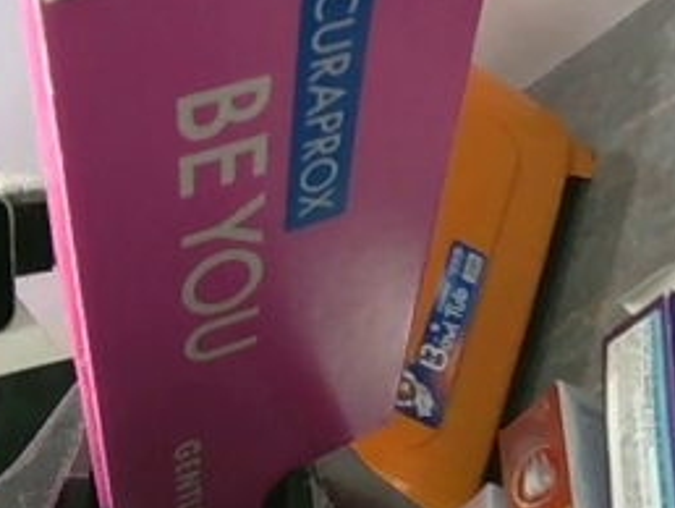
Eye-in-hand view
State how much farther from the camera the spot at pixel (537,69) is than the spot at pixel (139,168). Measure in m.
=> Roughly 0.832 m.
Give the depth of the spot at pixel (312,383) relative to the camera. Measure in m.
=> Roughly 0.096 m.
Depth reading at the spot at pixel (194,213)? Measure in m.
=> Roughly 0.074 m.
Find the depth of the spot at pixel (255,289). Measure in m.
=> Roughly 0.083 m.
